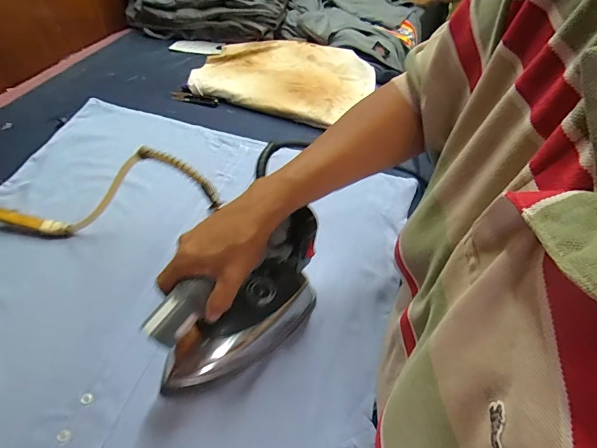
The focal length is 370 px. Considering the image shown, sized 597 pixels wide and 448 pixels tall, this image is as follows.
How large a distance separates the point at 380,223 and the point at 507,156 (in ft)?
1.127

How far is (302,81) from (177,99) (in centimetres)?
25.8

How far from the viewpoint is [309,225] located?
406mm

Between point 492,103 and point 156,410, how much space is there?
0.390 meters

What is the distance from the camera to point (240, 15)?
33.61 inches

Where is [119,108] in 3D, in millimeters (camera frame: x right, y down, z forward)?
(-338, -218, 708)

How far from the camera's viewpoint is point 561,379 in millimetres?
143

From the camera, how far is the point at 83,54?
0.820 m

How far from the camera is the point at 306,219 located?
0.404 m

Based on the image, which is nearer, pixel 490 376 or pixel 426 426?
pixel 490 376

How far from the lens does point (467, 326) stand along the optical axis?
8.13 inches

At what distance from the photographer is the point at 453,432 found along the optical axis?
0.700ft

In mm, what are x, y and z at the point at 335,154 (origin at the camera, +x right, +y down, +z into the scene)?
(34, -64, 344)

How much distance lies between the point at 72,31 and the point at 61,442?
887 mm

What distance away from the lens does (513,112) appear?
21.4cm

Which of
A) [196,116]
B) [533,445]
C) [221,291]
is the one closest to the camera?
[533,445]

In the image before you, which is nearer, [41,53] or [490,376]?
[490,376]

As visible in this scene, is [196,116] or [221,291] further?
[196,116]

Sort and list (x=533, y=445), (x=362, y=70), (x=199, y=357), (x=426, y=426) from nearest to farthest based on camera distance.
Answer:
(x=533, y=445)
(x=426, y=426)
(x=199, y=357)
(x=362, y=70)

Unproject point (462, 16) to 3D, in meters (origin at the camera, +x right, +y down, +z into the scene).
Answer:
(0.123, -0.156, 0.281)

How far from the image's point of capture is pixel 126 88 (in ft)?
2.447

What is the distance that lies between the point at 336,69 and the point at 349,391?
665mm

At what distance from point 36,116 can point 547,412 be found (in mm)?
832
